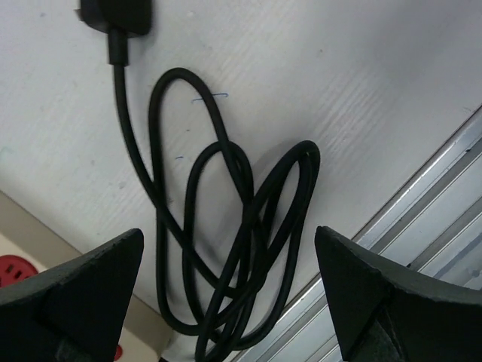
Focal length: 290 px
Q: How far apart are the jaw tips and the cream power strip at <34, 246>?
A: roughly 14.8 cm
